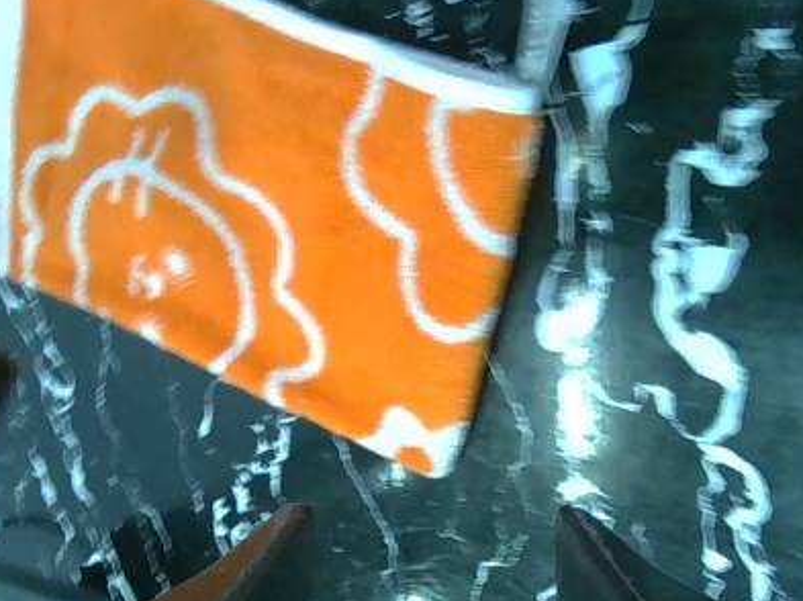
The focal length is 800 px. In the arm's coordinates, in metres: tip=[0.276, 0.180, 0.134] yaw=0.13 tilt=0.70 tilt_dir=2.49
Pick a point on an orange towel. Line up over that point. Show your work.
Orange towel: pixel (272, 189)
Spot straight below the gripper: (644, 347)
Error right in the picture ≈ -0.126 m
Error up in the picture ≈ 0.044 m
Picture right, in the arm's axes = (cos(yaw), sin(yaw)) = (cos(0.13), sin(0.13)) = (0.992, 0.130)
Picture up, in the arm's axes = (-sin(yaw), cos(yaw)) = (-0.130, 0.992)
Move = error right * picture right + error up * picture up = -0.126 * (0.992, 0.130) + 0.044 * (-0.130, 0.992) = (-0.131, 0.027) m
New position = tip + move = (0.276, 0.180) + (-0.131, 0.027) = (0.145, 0.207) m
Length of the move = sqrt((-0.131)^2 + 0.027^2) = 0.134 m
Lined up before the move (within 0.02 m)? 0.134 >= 0.02, so no
